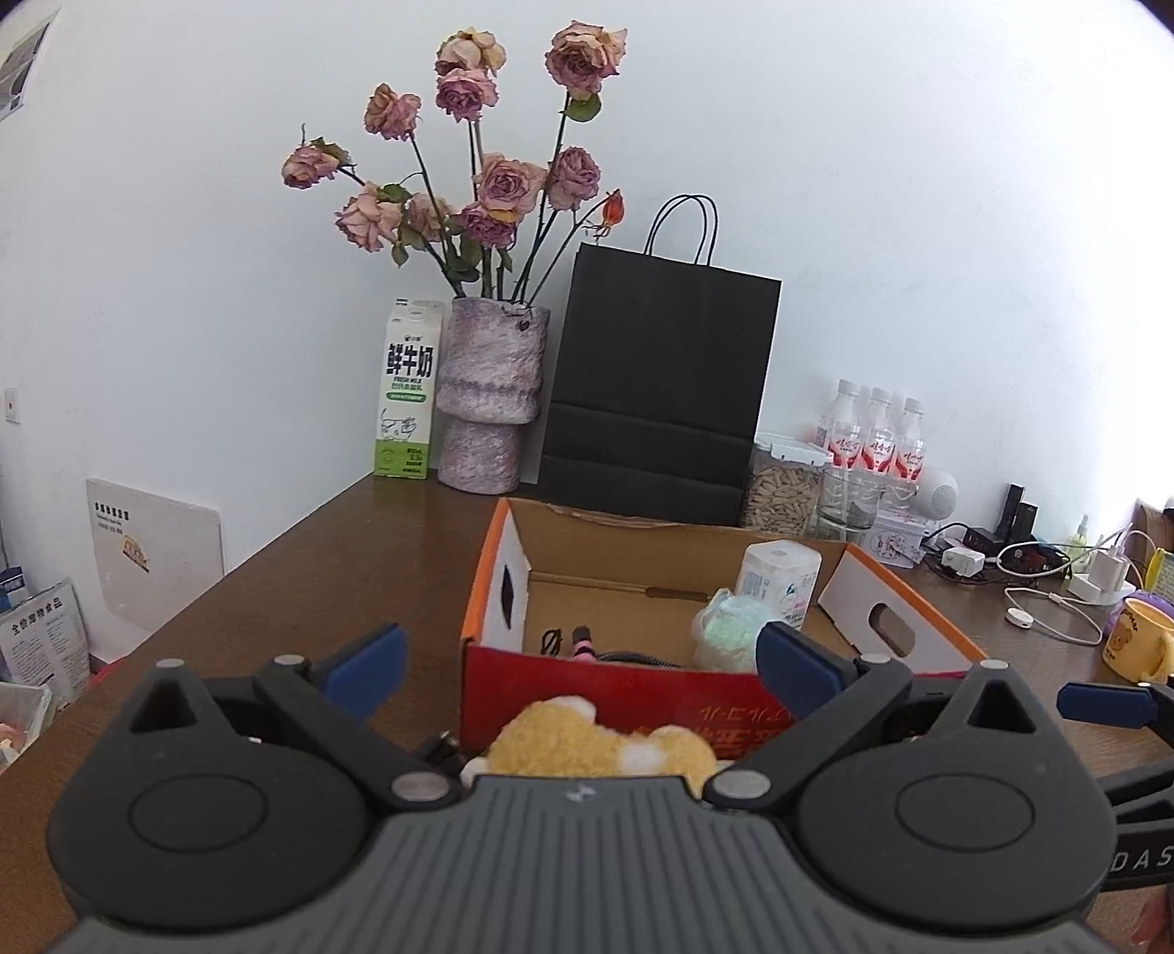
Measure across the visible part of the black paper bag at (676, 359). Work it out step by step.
Real size ~ 24.7 cm
Endpoints: (561, 338), (764, 375)
Apparent size = sqrt((764 - 561)**2 + (375 - 338)**2) = 206 px
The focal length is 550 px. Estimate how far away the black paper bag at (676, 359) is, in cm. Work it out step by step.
Depth = focal length * real size / apparent size = 550 * 24.7 / 206 = 65.9 cm
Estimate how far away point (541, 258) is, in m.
0.689
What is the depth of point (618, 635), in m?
0.399
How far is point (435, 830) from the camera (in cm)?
4.9
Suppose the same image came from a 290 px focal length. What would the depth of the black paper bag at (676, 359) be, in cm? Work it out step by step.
Depth = focal length * real size / apparent size = 290 * 24.7 / 206 = 34.8 cm
